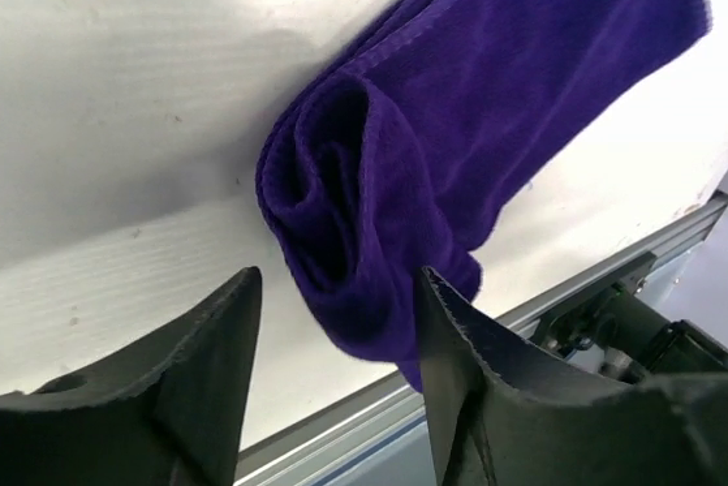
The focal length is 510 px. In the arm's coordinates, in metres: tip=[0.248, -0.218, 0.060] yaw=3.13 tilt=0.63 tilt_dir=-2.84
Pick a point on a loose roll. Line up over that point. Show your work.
Loose roll: at (358, 197)
Where the gripper would land: (338, 271)
Offset right in the image ≈ 0.014 m
Offset up in the image ≈ 0.015 m
Image right, in the arm's axes = (cos(yaw), sin(yaw)) = (cos(3.13), sin(3.13)) = (-1.000, 0.012)
Image up, in the arm's axes = (-sin(yaw), cos(yaw)) = (-0.012, -1.000)
Move = offset right * image right + offset up * image up = 0.014 * (-1.000, 0.012) + 0.015 * (-0.012, -1.000) = (-0.014, -0.015) m
Target = tip + move = (0.248, -0.218) + (-0.014, -0.015) = (0.234, -0.233) m
Distance to move = sqrt((-0.014)^2 + (-0.015)^2) = 0.021 m
Lined up already (within 0.02 m)? 0.021 >= 0.02, so no
